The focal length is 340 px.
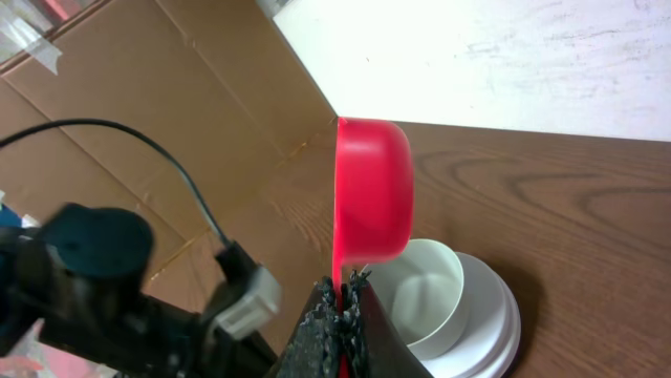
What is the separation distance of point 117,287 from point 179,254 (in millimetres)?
835

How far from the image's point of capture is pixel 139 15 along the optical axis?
2.691ft

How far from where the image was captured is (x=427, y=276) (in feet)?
1.19

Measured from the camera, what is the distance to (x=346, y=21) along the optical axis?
0.69 meters

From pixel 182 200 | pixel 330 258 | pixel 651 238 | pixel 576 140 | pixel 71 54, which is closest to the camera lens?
pixel 651 238

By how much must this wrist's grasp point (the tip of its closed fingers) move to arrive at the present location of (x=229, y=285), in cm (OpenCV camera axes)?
(-8.1, 4.2, 17.2)

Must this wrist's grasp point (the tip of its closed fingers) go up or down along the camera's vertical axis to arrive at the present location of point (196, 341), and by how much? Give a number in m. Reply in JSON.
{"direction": "down", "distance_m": 0.084}

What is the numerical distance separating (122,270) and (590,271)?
39.2cm

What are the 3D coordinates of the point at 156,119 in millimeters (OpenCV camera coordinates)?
(-458, -177, 884)

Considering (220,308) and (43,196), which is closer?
(220,308)

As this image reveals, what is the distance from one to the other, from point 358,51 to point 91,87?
642 millimetres

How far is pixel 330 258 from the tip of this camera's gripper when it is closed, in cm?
48.0

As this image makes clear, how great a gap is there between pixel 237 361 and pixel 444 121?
558mm

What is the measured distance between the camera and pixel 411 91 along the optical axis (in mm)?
678

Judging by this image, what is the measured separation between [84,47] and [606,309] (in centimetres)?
105.0

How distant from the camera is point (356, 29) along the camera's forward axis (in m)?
0.68

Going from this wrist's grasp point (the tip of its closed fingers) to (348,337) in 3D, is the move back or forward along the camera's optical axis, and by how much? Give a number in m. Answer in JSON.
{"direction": "back", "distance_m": 0.025}

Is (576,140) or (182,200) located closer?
(576,140)

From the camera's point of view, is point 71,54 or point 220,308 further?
point 71,54

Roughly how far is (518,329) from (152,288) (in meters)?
0.91

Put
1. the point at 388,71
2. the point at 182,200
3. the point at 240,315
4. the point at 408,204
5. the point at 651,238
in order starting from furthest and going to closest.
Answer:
the point at 182,200, the point at 388,71, the point at 651,238, the point at 240,315, the point at 408,204

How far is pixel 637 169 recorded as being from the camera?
366mm

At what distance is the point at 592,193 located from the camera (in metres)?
0.38

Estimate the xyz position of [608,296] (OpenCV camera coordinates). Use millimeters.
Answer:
(242, 96, 294)

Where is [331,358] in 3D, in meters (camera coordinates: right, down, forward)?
(0.000, 0.031, 0.062)

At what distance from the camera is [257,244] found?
0.76 m

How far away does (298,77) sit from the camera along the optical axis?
3.326 ft
